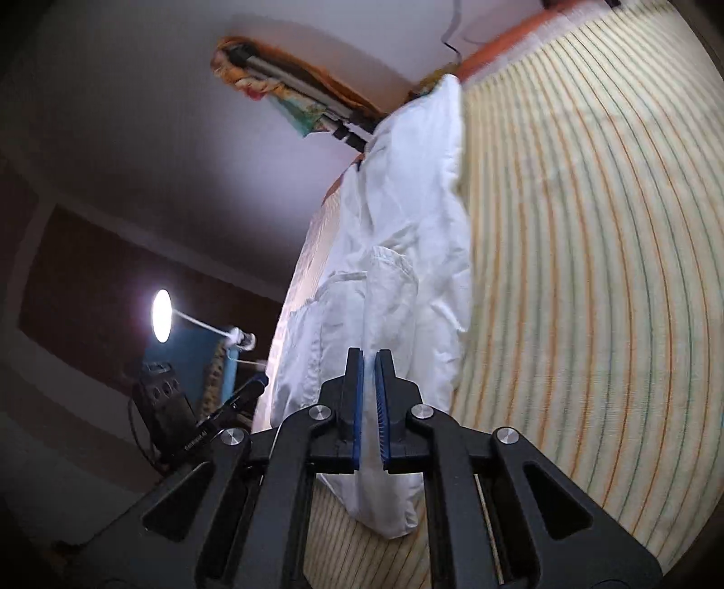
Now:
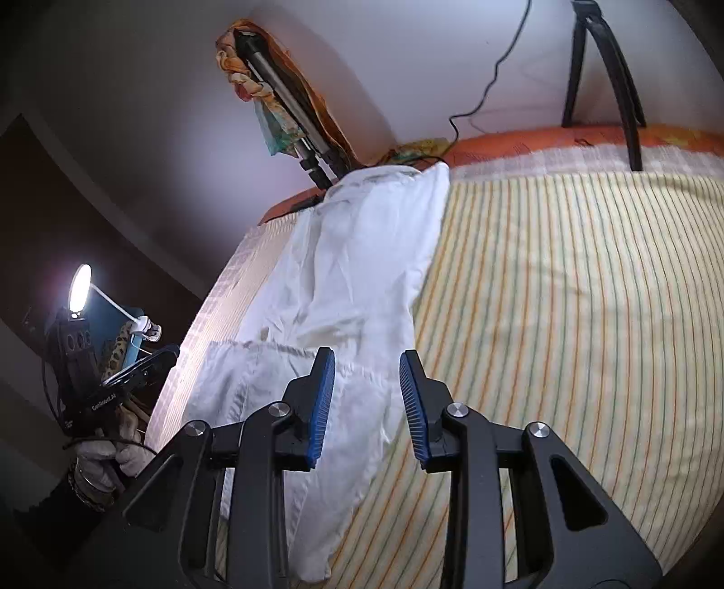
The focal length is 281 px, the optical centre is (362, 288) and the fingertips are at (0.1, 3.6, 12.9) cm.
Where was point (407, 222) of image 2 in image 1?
[432, 130]
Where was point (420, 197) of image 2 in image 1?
[438, 107]
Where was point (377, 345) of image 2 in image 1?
[432, 238]
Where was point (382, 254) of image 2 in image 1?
[418, 163]
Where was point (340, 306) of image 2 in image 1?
[394, 223]
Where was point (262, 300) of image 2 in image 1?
[332, 261]
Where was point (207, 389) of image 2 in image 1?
[292, 354]
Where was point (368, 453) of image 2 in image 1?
[440, 347]
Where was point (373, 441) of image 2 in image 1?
[442, 331]
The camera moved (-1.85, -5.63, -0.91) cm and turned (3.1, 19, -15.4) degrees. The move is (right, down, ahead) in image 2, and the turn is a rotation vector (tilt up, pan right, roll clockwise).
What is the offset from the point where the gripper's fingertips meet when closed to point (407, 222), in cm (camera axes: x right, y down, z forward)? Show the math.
Same point in image 1: (432, 130)
Lens distortion: too large to triangulate
Depth ≈ 23.5 cm
Right of the camera = (x - centre x) * depth / focal length = (407 - 362) * 23.5 / 281 = 3.8 cm
Down from the camera = (y - centre y) * depth / focal length = (222 - 288) * 23.5 / 281 = -5.5 cm
From the fingertips = (right, down, depth) - fingertips = (3.8, -5.5, 23.5) - (0.1, 3.6, 12.9) = (3.7, -9.1, 10.6) cm
Between the fingers? no
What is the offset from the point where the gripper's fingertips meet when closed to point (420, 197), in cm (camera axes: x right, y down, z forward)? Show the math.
Same point in image 1: (438, 107)
Lens distortion: too large to triangulate
Depth ≈ 24.9 cm
Right of the camera ≈ 5.4 cm
Down from the camera ≈ -8.5 cm
From the fingertips = (right, down, depth) - fingertips = (5.4, -8.5, 24.9) - (0.1, 3.6, 12.9) = (5.3, -12.1, 12.0) cm
Between the fingers? no
